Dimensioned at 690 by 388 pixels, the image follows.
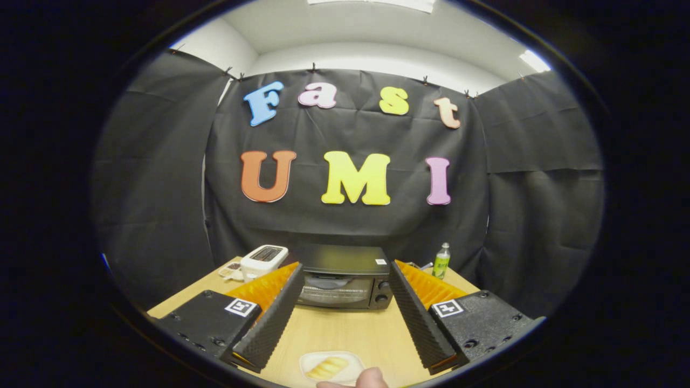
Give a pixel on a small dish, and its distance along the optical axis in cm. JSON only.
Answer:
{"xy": [232, 269], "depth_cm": 58.2}

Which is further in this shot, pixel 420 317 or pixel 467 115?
pixel 467 115

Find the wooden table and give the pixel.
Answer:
(345,334)

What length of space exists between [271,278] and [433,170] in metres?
0.96

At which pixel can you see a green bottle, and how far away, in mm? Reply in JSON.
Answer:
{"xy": [441, 261], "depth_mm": 573}

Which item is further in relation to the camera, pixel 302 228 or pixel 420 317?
pixel 302 228

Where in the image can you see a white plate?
(351, 365)

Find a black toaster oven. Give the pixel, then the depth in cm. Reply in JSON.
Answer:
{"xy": [343, 276], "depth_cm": 40.7}

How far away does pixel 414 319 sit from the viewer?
0.07 m

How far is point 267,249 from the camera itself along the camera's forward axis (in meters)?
0.59

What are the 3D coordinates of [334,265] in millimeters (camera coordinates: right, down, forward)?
(-41, 202, 455)

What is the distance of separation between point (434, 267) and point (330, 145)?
32.44 inches

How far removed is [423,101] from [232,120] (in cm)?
126.5

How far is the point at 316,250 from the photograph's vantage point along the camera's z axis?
563mm

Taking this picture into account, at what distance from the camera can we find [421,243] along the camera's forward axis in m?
0.86

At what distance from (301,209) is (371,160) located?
45.4 cm

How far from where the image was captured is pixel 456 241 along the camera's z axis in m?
0.87

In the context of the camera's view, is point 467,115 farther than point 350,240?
Yes

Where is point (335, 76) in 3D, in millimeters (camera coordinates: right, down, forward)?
(-94, -977, 915)

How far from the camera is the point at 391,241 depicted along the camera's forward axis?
0.83 meters

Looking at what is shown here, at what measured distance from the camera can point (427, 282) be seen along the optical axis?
0.327 feet

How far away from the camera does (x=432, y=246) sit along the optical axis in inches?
34.03

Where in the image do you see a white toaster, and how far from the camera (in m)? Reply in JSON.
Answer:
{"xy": [262, 259], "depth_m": 0.498}
